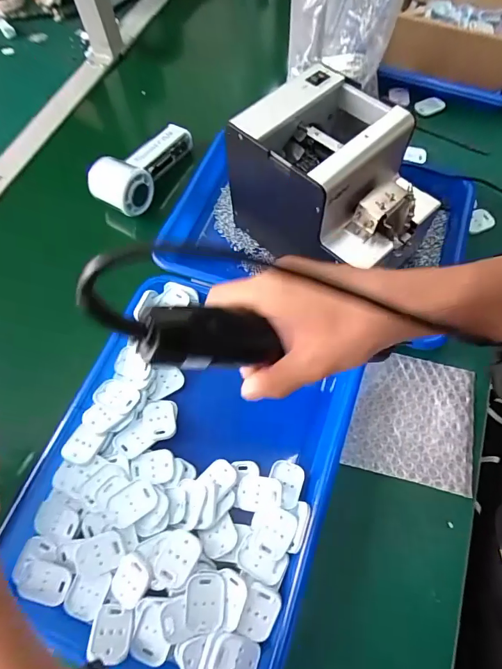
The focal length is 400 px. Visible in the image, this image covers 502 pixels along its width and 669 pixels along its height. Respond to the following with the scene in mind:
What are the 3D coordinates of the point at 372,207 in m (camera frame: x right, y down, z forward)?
(0.112, -0.118, 0.370)

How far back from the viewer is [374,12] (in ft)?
1.523

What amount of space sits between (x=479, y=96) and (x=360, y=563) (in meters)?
0.610

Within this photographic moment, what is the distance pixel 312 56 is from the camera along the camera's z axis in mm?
521

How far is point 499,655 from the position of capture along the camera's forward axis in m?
0.318

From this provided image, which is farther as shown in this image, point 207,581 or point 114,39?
point 114,39

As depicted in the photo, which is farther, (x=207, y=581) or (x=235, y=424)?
(x=235, y=424)

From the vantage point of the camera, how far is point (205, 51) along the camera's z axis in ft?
2.992

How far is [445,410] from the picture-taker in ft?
1.288

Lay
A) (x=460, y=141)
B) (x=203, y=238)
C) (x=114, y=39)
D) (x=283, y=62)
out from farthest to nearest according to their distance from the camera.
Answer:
(x=283, y=62)
(x=114, y=39)
(x=460, y=141)
(x=203, y=238)

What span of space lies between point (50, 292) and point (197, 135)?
0.724 metres

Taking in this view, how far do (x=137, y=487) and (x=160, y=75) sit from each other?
924mm

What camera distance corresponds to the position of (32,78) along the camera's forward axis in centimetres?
66.6

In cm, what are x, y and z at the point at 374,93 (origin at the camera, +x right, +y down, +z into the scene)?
(16.3, -31.8, 52.5)

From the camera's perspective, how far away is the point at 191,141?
0.547 m

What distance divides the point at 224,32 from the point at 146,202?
63.2 cm

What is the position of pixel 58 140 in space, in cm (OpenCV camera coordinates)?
(-34.7, -35.1, 72.0)

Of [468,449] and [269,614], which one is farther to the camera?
[468,449]

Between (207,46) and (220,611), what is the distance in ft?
3.464

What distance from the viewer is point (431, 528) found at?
392mm

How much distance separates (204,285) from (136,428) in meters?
0.163

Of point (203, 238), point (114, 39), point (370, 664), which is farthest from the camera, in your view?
point (114, 39)

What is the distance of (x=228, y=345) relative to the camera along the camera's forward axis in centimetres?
23.7
